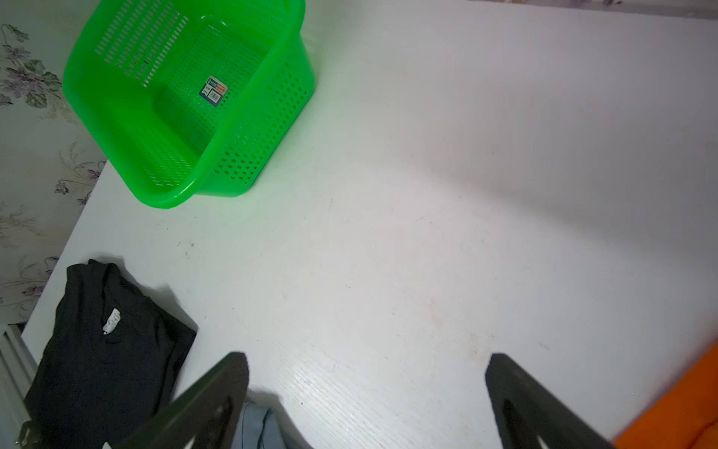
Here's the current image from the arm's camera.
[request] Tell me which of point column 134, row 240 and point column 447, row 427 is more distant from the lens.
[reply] Point column 134, row 240
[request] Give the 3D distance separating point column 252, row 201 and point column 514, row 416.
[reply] Approx. 32.9 centimetres
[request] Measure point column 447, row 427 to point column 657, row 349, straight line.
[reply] Approx. 16.8 centimetres
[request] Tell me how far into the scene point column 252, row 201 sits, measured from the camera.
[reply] Approx. 33.3 centimetres
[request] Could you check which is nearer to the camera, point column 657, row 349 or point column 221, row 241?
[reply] Point column 657, row 349
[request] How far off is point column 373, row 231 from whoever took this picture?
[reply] Approx. 27.3 centimetres
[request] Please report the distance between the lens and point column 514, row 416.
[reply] Approx. 8.1 centimetres
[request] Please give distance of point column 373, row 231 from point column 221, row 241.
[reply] Approx. 21.2 centimetres
